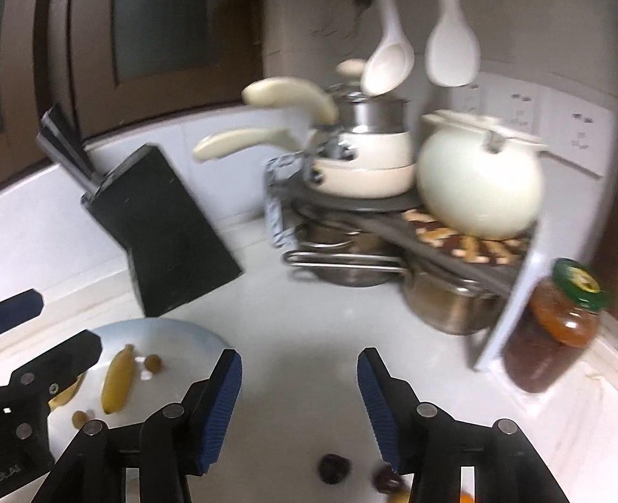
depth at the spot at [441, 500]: 39 millimetres
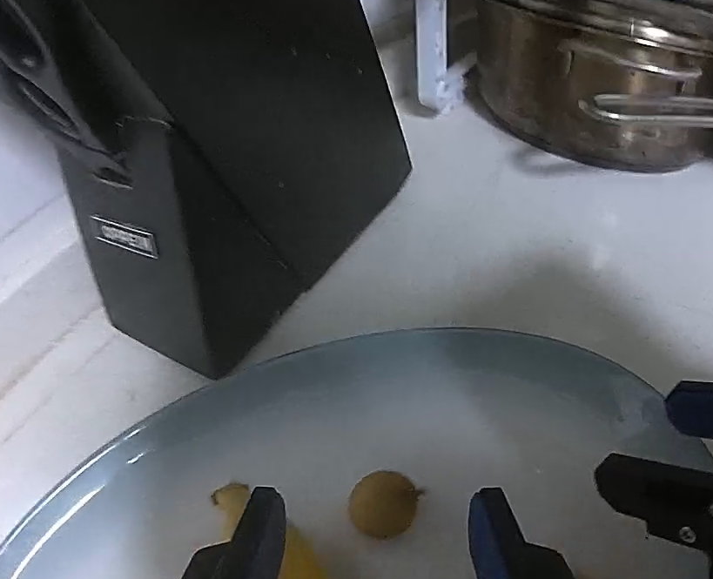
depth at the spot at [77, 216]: 215 millimetres
